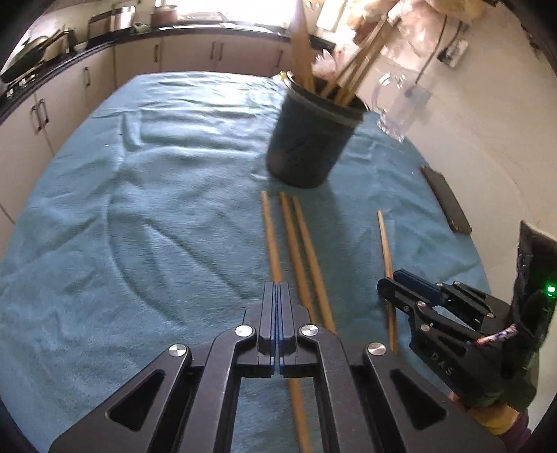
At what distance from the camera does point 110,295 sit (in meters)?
0.116

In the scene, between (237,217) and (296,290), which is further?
(237,217)

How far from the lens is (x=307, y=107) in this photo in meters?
0.151

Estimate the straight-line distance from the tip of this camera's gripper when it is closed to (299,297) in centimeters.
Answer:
3.5

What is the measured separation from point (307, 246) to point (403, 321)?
0.393 ft

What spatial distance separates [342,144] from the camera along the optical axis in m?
0.182

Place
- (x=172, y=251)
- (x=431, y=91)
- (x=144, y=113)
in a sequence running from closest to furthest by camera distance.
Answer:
1. (x=172, y=251)
2. (x=144, y=113)
3. (x=431, y=91)

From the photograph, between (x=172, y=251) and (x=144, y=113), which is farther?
(x=144, y=113)

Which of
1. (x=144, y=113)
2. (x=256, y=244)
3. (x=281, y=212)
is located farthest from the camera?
(x=144, y=113)

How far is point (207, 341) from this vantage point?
0.399ft

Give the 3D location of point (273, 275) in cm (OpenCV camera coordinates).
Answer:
(-0.3, 3.3, 16.1)

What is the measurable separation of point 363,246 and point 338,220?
0.038m

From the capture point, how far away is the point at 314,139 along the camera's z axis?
173 millimetres

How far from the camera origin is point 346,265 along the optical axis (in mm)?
185

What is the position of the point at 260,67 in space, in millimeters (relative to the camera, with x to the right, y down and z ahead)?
(-103, -1048, 1063)

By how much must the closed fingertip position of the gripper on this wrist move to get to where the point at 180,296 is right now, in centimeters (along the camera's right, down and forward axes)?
(-6.7, 1.0, 0.3)

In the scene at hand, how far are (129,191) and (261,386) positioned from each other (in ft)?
0.647

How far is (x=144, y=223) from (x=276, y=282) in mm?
119

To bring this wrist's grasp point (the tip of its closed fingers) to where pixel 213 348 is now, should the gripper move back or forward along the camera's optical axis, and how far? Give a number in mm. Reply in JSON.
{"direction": "back", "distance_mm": 68}

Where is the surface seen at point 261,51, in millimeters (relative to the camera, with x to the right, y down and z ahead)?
(-97, -1110, 963)

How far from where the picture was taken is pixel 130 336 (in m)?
0.106

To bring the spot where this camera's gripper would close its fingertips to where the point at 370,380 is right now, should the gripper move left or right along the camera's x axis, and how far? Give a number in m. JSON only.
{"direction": "right", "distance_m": 0.030}

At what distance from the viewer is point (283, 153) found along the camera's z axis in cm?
20.0

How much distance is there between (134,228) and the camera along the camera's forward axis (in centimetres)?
14.9

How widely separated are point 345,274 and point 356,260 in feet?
0.070

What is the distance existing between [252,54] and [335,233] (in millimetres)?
1360

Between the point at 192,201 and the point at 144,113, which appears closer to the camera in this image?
the point at 192,201
